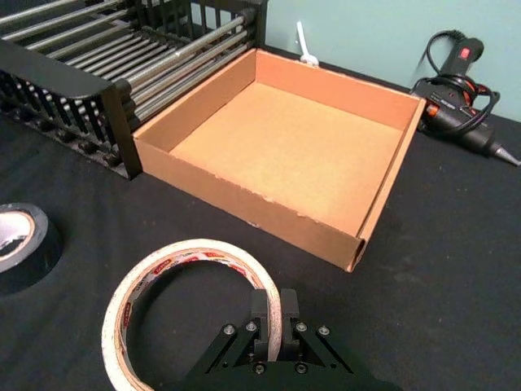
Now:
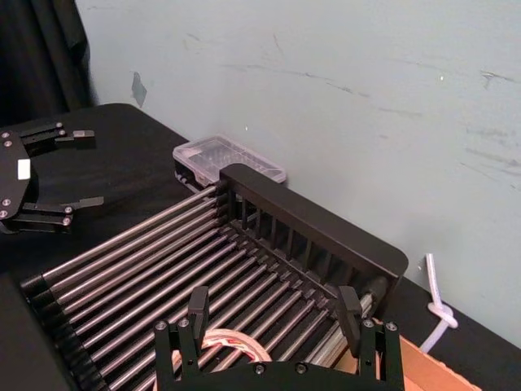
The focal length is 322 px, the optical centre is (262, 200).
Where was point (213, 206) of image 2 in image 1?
[123, 10]
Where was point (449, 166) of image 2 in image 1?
out of view
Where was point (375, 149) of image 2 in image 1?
out of view
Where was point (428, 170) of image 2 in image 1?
out of view
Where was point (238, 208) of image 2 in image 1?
[146, 18]
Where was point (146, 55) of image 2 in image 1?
out of view
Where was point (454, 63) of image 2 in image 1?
out of view
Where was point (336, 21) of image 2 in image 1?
out of view
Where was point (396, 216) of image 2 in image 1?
out of view
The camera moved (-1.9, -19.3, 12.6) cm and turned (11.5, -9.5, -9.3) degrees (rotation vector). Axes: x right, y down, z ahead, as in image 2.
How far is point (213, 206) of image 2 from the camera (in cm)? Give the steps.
In image 1: (123, 10)
Lens distortion: small
Corrected for the turn = (123, 10) rotated by (-11.5, 9.5, 9.3) degrees = (215, 82)
Parallax in y = 82 - 206 = -124 px
Pixels from centre = 82 - 200 = -118 px
Depth = (focal length · move down - pixels from centre · move ahead) / parallax = (322 · (-19.3) - (-118) · 12.6) / (-124) = (-6214.6 - (-1486.8)) / (-124) = -4727.8 / (-124) = 38.1 cm
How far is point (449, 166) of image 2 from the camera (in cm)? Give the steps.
In image 1: out of view, so can't triangulate
Depth ≈ 28.3 cm
